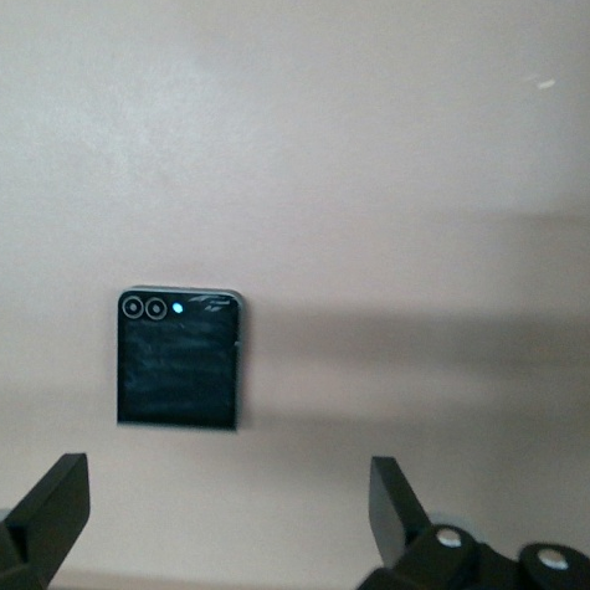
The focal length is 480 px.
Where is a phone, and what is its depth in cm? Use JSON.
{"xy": [179, 360], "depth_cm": 27.8}
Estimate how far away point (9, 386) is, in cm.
30.0
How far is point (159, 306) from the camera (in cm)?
27.5
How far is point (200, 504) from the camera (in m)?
0.304
